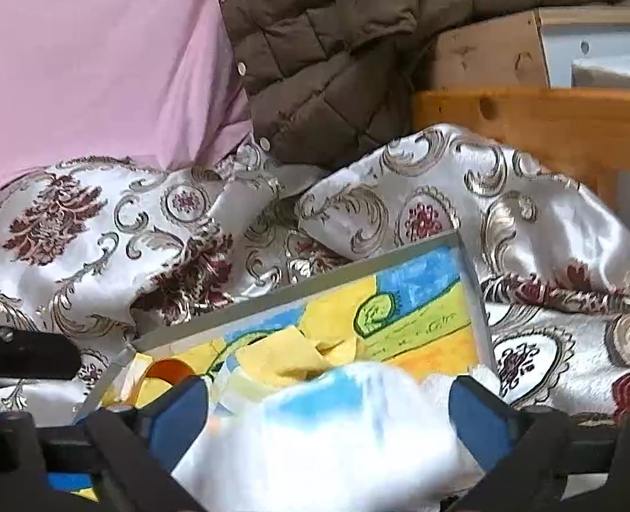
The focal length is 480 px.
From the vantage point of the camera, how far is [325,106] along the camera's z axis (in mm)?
598

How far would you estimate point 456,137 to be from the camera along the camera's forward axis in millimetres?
401

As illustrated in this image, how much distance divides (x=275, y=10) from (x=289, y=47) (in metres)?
0.061

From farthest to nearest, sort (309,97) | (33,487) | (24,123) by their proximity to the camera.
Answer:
1. (24,123)
2. (309,97)
3. (33,487)

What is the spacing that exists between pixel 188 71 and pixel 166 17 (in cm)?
14.1

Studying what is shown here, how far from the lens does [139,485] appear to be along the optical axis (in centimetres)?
6.7

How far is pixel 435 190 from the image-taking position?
389 mm

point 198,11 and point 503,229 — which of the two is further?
point 198,11

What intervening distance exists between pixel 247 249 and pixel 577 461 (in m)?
0.495

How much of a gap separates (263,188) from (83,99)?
53.7 centimetres

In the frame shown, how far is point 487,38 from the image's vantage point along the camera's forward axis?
1.405 ft

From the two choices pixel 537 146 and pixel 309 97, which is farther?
pixel 309 97

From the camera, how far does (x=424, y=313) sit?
0.299m

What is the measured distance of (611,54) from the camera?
1.186 ft

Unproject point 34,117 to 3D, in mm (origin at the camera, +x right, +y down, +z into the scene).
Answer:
(-577, -300, 851)

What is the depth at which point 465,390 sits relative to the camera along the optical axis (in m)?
0.125

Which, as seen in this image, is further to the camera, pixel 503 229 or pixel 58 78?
pixel 58 78

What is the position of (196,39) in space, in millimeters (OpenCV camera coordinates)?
(-248, -455, 921)

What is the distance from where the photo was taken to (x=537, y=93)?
33.9 cm

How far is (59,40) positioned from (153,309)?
753mm

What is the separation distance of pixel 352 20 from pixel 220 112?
512 millimetres

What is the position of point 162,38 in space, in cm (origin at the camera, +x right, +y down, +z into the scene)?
(-31.9, -46.1, 90.8)

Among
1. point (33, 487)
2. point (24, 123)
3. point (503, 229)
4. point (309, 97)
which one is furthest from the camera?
point (24, 123)
